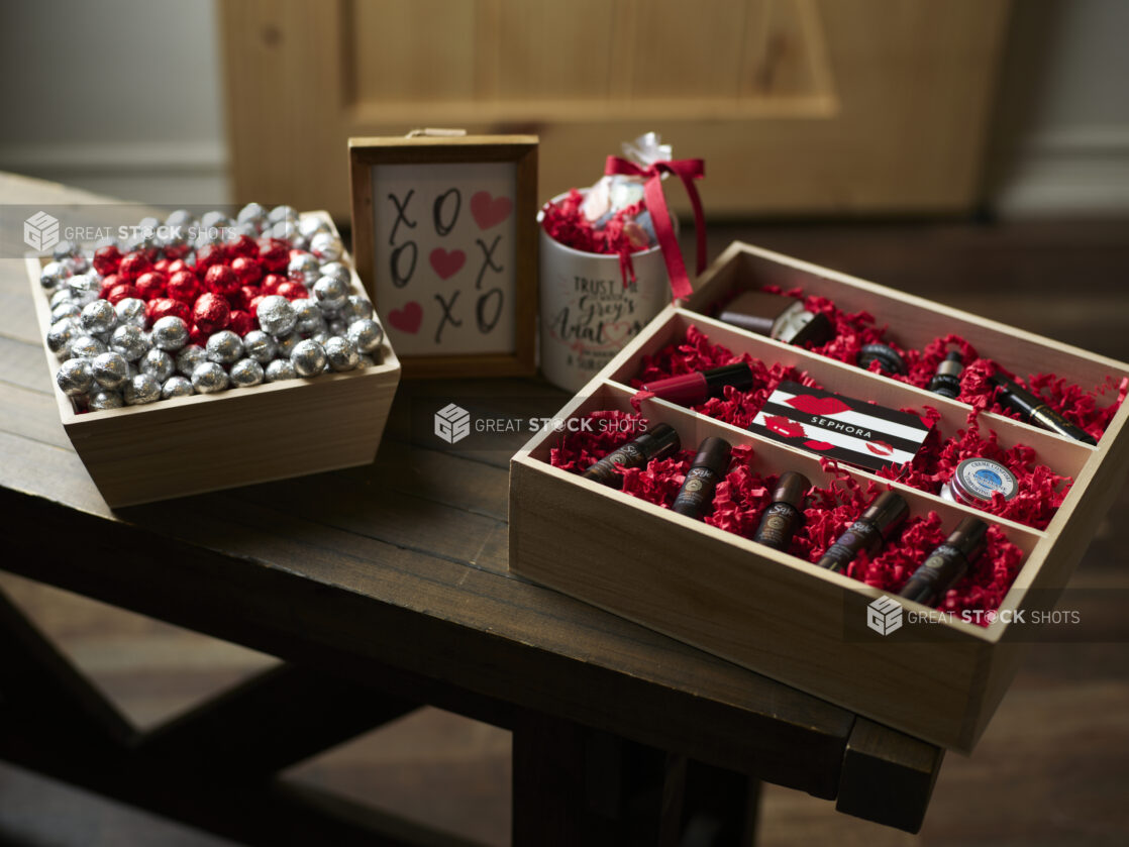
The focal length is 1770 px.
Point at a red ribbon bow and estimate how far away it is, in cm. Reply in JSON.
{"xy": [663, 212], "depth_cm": 97.1}
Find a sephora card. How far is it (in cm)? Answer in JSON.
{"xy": [839, 427], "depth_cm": 90.8}
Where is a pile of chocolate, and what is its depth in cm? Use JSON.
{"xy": [206, 308], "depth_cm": 91.6}
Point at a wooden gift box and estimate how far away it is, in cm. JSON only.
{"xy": [227, 425], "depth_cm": 91.1}
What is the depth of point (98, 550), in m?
0.946
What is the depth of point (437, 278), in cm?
100.9
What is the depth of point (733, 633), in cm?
85.1
